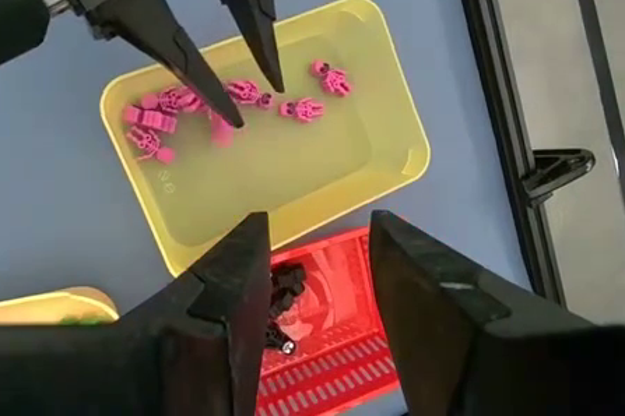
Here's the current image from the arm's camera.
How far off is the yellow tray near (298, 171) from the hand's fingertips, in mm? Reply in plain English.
The yellow tray near (298, 171) lies roughly 237 mm from the fingertips.

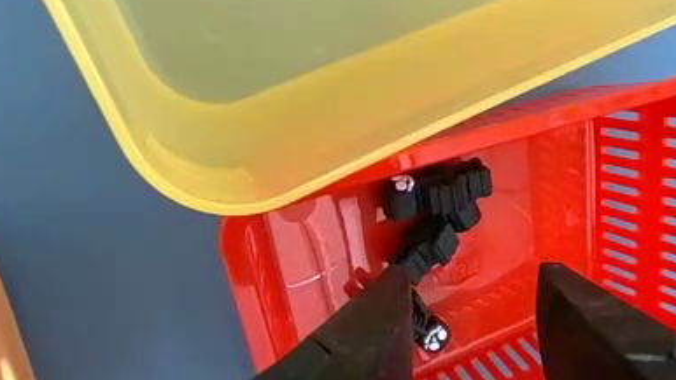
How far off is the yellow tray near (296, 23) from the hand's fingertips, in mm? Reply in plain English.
The yellow tray near (296, 23) lies roughly 92 mm from the fingertips.

